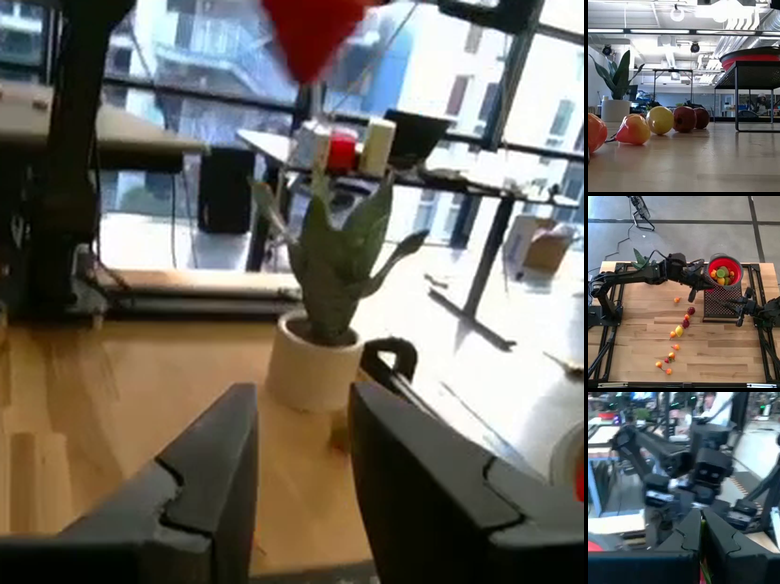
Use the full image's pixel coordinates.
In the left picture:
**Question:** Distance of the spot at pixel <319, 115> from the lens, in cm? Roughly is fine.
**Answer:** 387 centimetres.

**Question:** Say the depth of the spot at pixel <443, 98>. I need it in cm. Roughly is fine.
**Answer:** 427 centimetres.

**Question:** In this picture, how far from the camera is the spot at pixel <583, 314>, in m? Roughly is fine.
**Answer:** 4.09 metres.

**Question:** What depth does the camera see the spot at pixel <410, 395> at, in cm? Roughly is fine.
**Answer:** 69 centimetres.

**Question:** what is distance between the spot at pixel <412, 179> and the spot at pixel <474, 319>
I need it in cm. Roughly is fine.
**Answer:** 122 centimetres.

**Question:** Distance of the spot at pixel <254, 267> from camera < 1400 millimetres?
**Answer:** No.

